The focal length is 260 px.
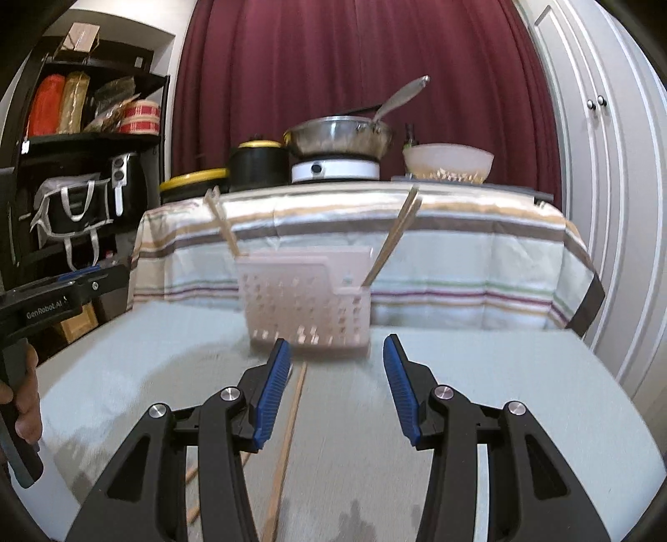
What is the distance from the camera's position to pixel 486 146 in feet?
2.505

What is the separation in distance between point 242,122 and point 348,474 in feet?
4.120

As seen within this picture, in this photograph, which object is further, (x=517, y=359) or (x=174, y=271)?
(x=174, y=271)

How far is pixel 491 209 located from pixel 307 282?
365mm

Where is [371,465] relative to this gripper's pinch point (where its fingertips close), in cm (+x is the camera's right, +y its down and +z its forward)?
(3.0, 12.9, 5.4)

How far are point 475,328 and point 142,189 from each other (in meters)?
1.293

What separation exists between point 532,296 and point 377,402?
14.99 inches

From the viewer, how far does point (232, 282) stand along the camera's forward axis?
1.983ft

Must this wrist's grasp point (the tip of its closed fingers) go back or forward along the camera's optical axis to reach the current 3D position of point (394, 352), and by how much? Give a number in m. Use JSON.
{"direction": "back", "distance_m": 0.023}

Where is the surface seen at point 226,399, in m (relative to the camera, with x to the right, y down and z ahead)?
(-0.036, 0.039, 0.073)

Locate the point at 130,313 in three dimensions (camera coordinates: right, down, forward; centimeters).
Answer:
(-51.7, 8.2, 48.5)

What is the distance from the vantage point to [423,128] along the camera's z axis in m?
0.814

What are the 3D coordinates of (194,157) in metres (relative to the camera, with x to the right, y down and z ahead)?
(-0.709, -0.620, 1.026)

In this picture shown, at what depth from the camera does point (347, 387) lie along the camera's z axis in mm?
290

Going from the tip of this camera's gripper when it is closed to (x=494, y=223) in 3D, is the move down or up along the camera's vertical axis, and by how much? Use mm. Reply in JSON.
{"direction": "up", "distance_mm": 145}

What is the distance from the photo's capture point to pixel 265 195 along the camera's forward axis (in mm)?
602

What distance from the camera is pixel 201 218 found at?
0.583 m

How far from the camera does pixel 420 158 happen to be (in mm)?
504

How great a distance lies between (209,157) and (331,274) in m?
1.120

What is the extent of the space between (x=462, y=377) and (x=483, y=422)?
26.1 cm

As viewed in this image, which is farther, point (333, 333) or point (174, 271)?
point (174, 271)

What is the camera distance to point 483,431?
6.2 centimetres

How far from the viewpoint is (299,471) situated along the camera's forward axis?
0.179 metres

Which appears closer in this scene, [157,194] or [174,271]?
[174,271]

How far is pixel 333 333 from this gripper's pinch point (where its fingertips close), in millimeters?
209

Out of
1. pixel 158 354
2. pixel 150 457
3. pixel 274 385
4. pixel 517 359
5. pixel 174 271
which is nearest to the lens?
pixel 150 457

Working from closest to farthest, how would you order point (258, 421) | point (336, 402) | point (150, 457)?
point (150, 457) < point (258, 421) < point (336, 402)
